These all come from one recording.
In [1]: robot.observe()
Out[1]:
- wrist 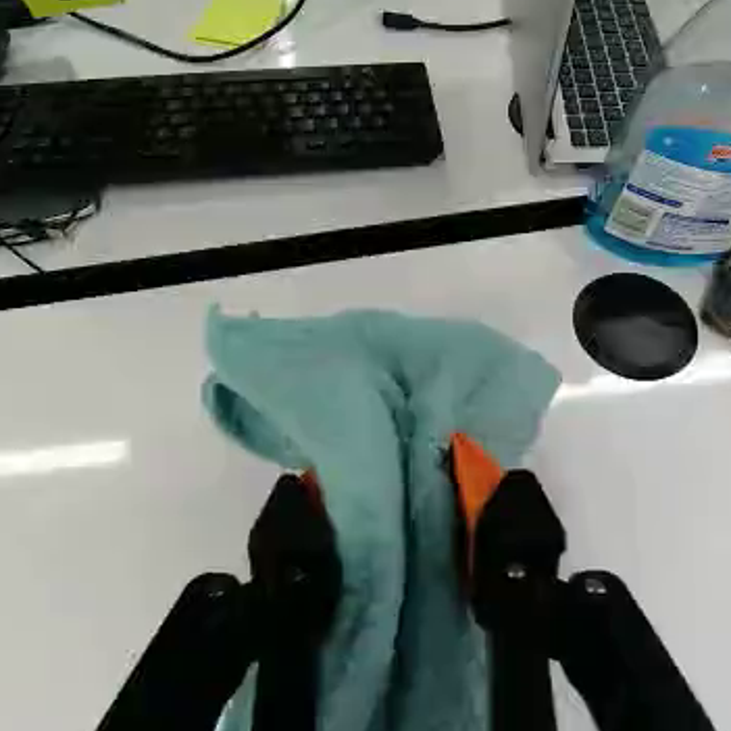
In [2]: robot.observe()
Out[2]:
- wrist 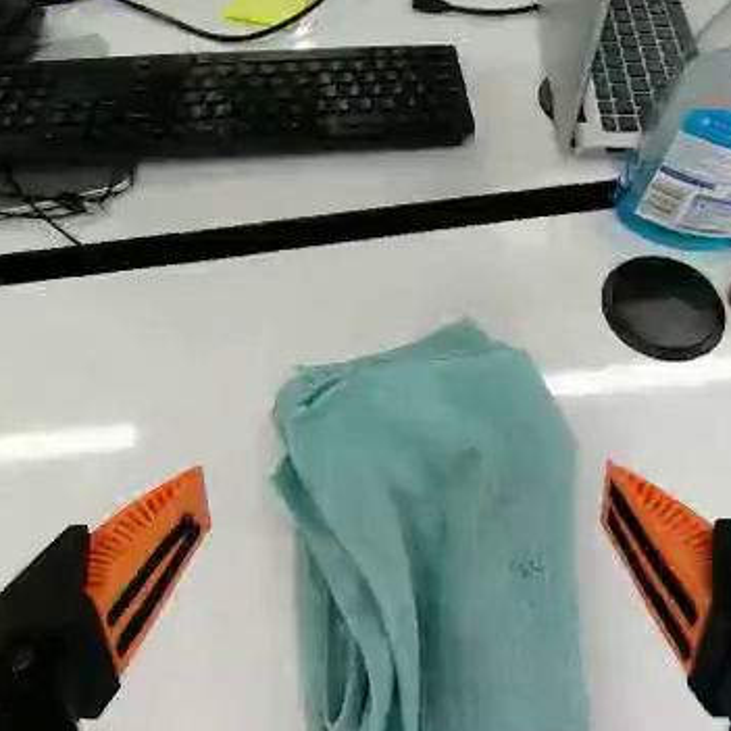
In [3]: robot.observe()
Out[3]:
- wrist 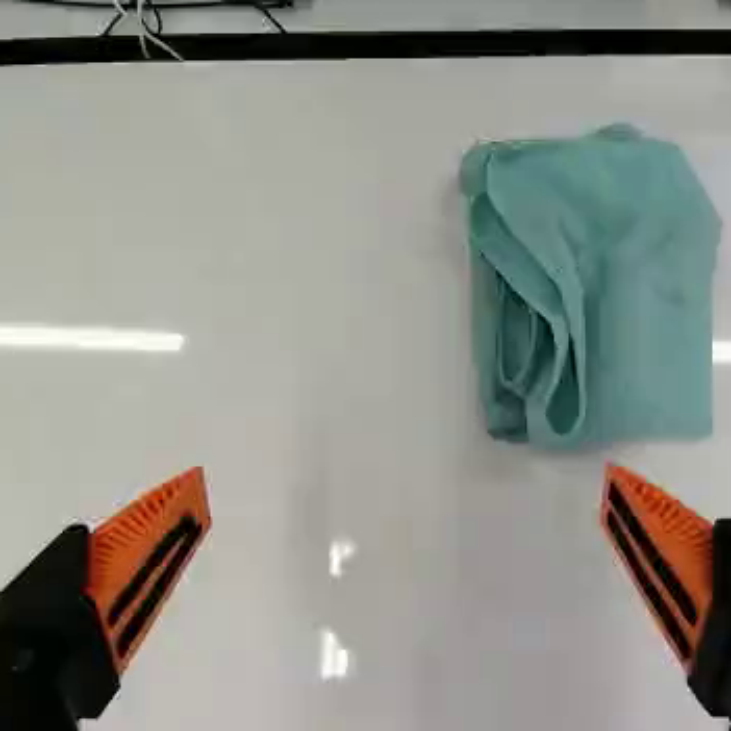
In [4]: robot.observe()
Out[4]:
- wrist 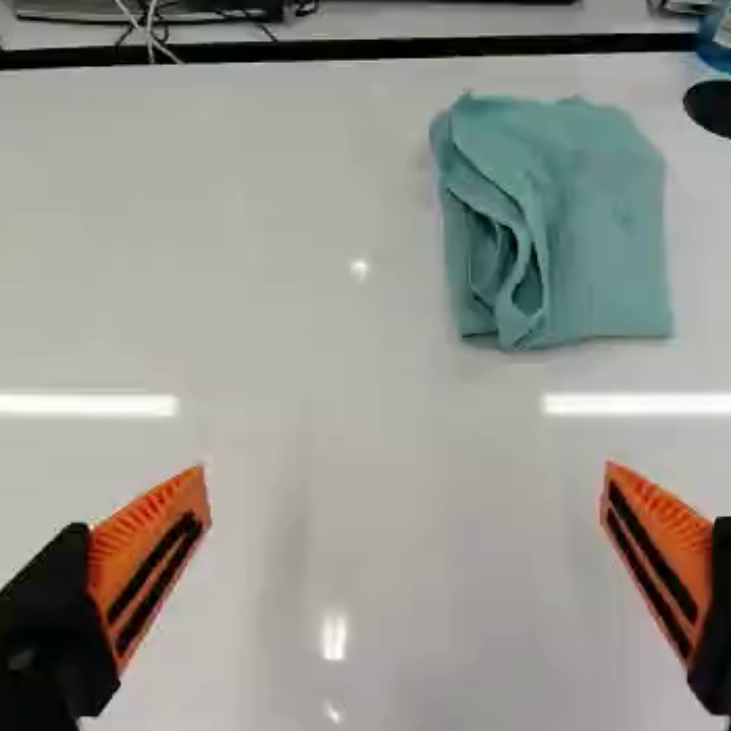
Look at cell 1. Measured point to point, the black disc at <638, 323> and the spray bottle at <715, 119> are 139 millimetres apart.
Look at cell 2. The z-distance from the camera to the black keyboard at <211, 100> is 417 millimetres.
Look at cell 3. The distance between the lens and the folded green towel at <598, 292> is 337 millimetres.
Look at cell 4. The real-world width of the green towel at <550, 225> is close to 163 millimetres.
